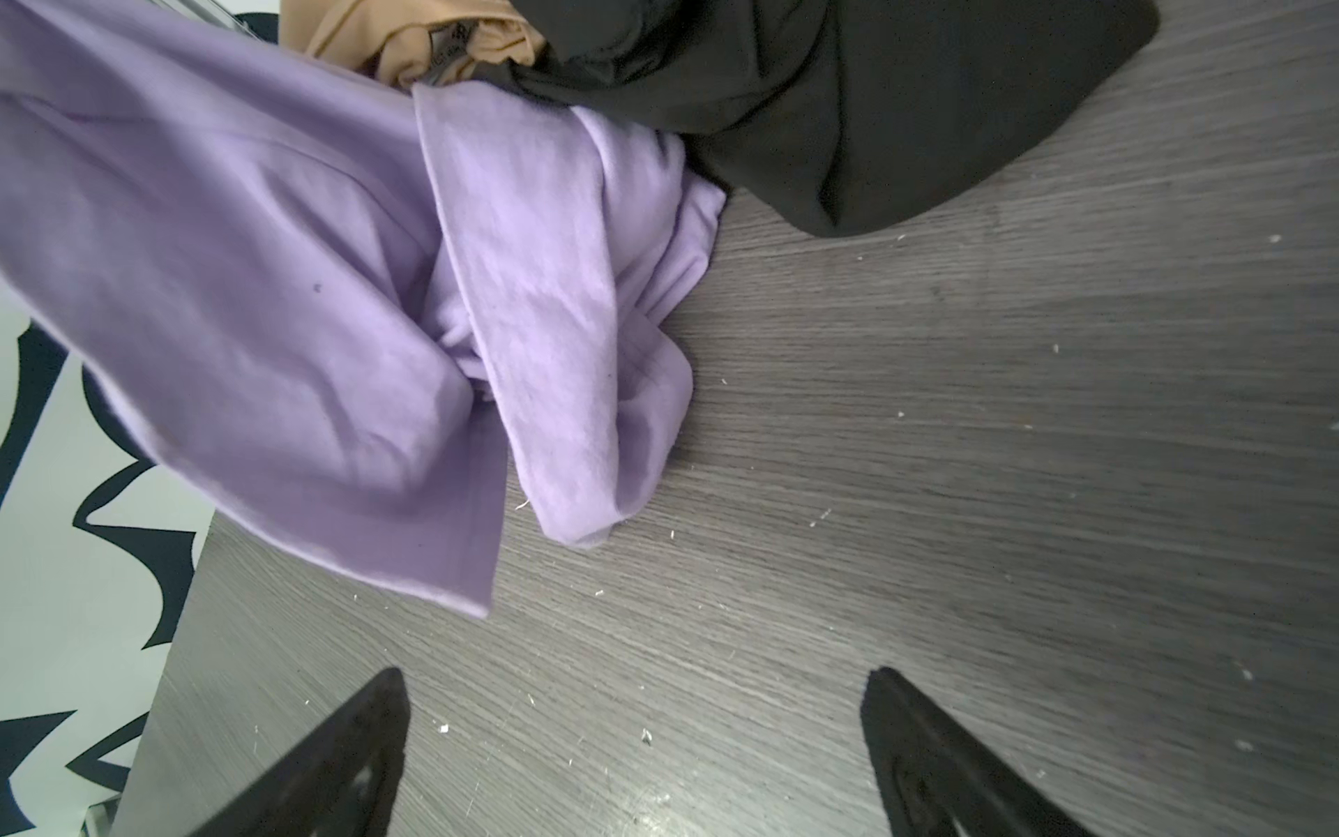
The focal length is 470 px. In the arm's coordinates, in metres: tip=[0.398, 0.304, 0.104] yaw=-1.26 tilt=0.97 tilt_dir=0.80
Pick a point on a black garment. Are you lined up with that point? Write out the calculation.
Black garment: at (853, 109)
Where the gripper would land if it went straight down: (779, 652)
Error right in the picture ≈ 0.057 m
Error up in the picture ≈ 0.167 m
Picture right, in the arm's axes = (cos(yaw), sin(yaw)) = (cos(-1.26), sin(-1.26)) = (0.306, -0.952)
Picture up, in the arm's axes = (-sin(yaw), cos(yaw)) = (0.952, 0.306)
Move = error right * picture right + error up * picture up = 0.057 * (0.306, -0.952) + 0.167 * (0.952, 0.306) = (0.176, -0.003) m
New position = tip + move = (0.398, 0.304) + (0.176, -0.003) = (0.574, 0.301) m
Length of the move = sqrt(0.176^2 + (-0.003)^2) = 0.176 m
Lined up (within 0.02 m)? 0.176 >= 0.02, so no
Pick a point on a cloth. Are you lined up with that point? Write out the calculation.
Cloth: at (356, 283)
Where the gripper would land if it went straight down: (779, 652)
Error right in the picture ≈ -0.079 m
Error up in the picture ≈ 0.102 m
Picture right, in the arm's axes = (cos(yaw), sin(yaw)) = (cos(-1.26), sin(-1.26)) = (0.306, -0.952)
Picture up, in the arm's axes = (-sin(yaw), cos(yaw)) = (0.952, 0.306)
Move = error right * picture right + error up * picture up = -0.079 * (0.306, -0.952) + 0.102 * (0.952, 0.306) = (0.073, 0.106) m
New position = tip + move = (0.398, 0.304) + (0.073, 0.106) = (0.471, 0.410) m
Length of the move = sqrt(0.073^2 + 0.106^2) = 0.129 m
Lined up (within 0.02 m)? 0.129 >= 0.02, so no
